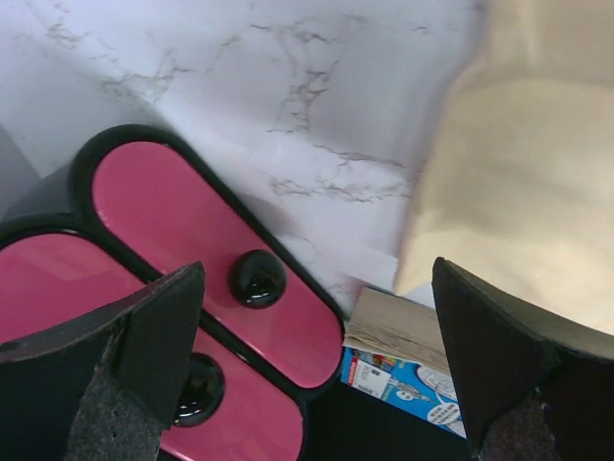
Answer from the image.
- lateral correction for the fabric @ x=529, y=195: Right.
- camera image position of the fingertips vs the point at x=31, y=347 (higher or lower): Higher.
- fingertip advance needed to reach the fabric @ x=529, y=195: 0.013 meters.
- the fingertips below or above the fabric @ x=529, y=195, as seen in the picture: Below.
